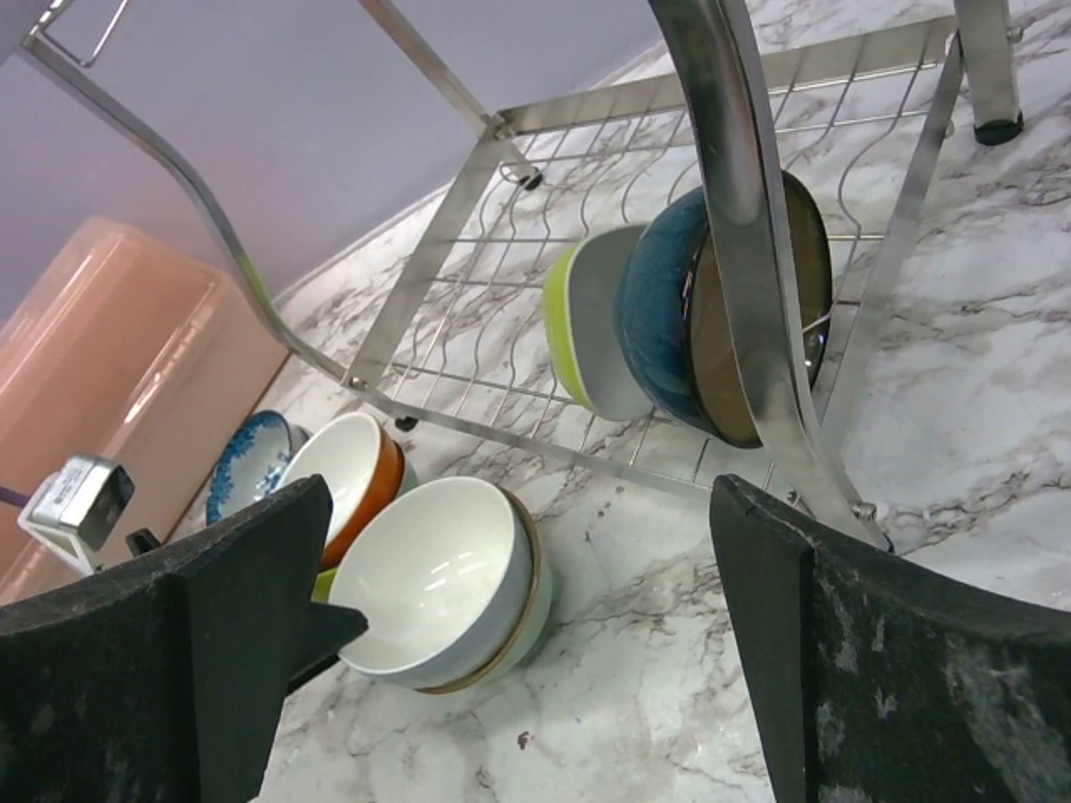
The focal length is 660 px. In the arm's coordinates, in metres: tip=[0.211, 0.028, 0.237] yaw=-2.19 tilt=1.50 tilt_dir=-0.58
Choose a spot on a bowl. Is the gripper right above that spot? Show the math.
Bowl: pixel (593, 372)
Spot straight below the gripper: (810, 681)
Offset right in the picture ≈ -0.046 m
Offset up in the picture ≈ 0.137 m
Picture right, in the arm's axes = (cos(yaw), sin(yaw)) = (cos(-2.19), sin(-2.19)) = (-0.580, -0.814)
Picture up, in the arm's axes = (-sin(yaw), cos(yaw)) = (0.814, -0.580)
Move = offset right · picture right + offset up · picture up = -0.046 · (-0.580, -0.814) + 0.137 · (0.814, -0.580) = (0.138, -0.042) m
Target = tip + move = (0.211, 0.028) + (0.138, -0.042) = (0.349, -0.014) m
Length of the move = √(0.138² + (-0.042)²) = 0.144 m
Lined up (within 0.02 m)? 0.144 ≥ 0.02, so no
